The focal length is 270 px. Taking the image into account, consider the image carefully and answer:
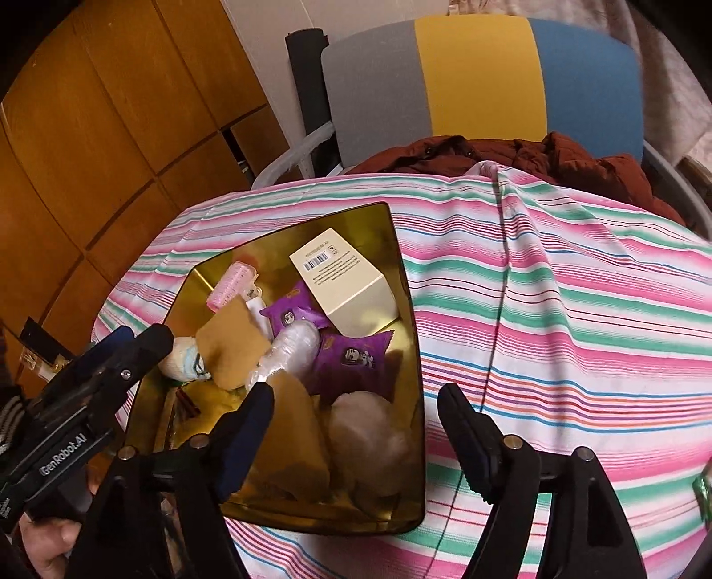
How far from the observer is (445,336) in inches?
8.34

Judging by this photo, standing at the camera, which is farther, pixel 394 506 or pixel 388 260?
pixel 388 260

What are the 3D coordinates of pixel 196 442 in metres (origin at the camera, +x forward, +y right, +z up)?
(0.069, -0.050, -0.041)

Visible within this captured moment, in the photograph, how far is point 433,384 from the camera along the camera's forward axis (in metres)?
0.191

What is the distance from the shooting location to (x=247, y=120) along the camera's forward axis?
3.315 feet

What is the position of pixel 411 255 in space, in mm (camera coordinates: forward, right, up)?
(289, 62, 61)

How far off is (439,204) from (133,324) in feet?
1.890

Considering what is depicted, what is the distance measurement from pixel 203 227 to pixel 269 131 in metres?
0.962

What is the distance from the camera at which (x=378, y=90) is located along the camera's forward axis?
0.698 meters

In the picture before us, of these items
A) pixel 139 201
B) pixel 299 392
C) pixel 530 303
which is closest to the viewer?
pixel 299 392

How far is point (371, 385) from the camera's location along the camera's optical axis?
17.9 cm

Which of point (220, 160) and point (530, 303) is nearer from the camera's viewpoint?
point (530, 303)

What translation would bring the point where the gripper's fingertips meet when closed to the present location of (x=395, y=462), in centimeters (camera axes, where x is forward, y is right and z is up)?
(0.6, 2.1, -4.7)

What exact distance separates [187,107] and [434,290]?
1.229 m

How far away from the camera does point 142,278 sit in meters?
0.536

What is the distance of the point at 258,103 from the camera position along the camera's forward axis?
3.431 feet

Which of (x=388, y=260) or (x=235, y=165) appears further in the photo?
(x=235, y=165)

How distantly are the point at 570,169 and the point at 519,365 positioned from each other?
0.501m

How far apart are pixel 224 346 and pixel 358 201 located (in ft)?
0.926

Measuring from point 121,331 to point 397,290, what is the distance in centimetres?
24.6

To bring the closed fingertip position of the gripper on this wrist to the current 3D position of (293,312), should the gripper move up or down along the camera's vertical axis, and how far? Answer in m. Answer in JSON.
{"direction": "up", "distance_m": 0.036}

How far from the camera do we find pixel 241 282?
0.304 meters

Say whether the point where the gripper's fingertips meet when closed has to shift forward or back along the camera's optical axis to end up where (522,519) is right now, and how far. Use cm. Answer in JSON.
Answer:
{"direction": "back", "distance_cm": 8.9}

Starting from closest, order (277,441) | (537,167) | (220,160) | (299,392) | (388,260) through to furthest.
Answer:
(277,441) < (299,392) < (388,260) < (537,167) < (220,160)

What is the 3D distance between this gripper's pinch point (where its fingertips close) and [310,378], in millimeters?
78

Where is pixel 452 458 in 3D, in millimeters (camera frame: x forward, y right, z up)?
(154, 65, -96)

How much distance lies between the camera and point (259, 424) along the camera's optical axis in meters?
0.092
